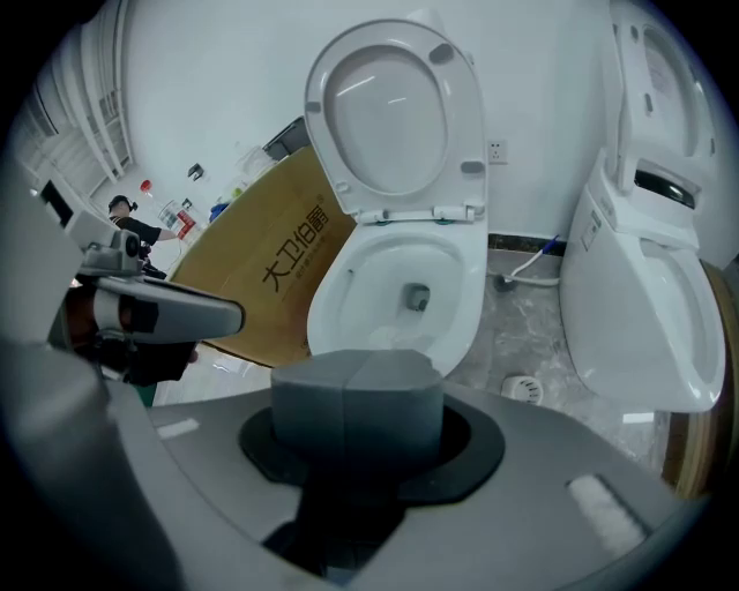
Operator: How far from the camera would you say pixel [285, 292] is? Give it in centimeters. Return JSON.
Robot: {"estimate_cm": 53.2}
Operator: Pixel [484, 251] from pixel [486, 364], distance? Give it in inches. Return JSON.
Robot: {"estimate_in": 16.5}
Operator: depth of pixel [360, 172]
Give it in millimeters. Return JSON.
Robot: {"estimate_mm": 354}
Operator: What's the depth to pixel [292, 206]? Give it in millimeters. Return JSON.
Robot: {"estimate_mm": 501}
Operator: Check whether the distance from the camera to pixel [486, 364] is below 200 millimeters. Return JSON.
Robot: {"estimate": false}
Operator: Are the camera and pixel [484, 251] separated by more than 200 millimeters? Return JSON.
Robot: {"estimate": true}
